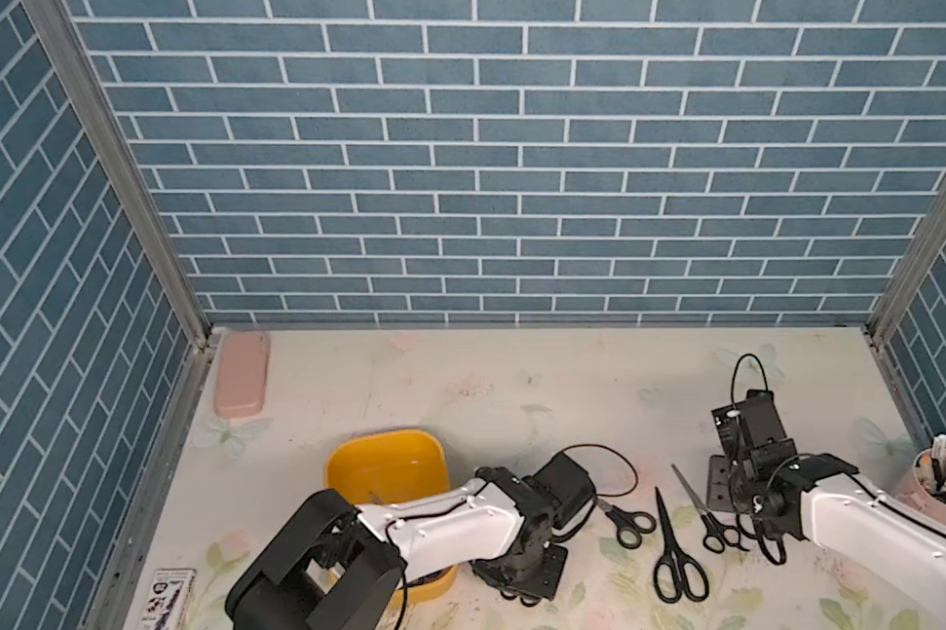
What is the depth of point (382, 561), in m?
0.504
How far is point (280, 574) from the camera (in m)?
0.522
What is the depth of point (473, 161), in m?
1.021
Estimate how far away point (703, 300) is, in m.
1.238
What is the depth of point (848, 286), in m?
1.215
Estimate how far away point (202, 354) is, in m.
1.249
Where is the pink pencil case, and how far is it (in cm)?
(241, 376), 113.6 cm
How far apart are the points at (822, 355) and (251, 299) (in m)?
0.982
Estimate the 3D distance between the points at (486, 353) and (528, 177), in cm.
31.5
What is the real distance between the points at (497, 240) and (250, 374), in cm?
44.4
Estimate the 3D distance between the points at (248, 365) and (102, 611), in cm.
40.7
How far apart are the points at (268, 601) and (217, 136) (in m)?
0.730
